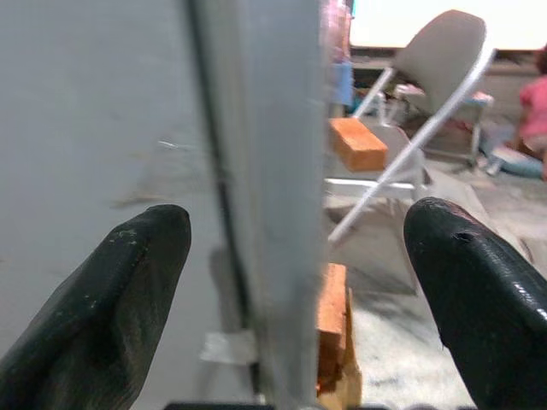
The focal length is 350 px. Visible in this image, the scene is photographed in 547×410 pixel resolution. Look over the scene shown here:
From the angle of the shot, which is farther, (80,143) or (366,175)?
(366,175)

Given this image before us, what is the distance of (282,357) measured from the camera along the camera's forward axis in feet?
0.755

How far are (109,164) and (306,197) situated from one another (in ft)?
0.279

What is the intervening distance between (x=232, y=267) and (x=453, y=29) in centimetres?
86.0

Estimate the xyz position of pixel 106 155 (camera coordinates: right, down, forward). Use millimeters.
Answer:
(-70, -20, 144)

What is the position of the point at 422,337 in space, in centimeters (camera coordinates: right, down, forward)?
(37.7, 34.7, 89.3)

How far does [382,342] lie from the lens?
886 millimetres

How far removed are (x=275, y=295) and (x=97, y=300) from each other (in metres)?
0.142

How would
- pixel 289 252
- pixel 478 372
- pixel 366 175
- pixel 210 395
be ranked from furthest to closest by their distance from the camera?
pixel 366 175
pixel 210 395
pixel 289 252
pixel 478 372

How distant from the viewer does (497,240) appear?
0.072 metres

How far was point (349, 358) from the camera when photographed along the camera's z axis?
79.9 cm

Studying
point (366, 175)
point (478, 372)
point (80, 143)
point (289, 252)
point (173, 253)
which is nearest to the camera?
point (478, 372)

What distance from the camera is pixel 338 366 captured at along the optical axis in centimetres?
79.3

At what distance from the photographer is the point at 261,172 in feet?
0.480

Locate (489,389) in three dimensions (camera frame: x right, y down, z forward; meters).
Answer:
(0.041, 0.036, 0.067)

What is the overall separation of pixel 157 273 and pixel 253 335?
155 mm

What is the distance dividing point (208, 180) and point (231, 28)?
0.061 m

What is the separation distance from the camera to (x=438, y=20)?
0.868 meters

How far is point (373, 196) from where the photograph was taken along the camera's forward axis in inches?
32.17

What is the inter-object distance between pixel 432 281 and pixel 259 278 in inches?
4.38

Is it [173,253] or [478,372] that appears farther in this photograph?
[173,253]

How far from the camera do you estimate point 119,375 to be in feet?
0.209

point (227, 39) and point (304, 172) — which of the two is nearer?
point (227, 39)
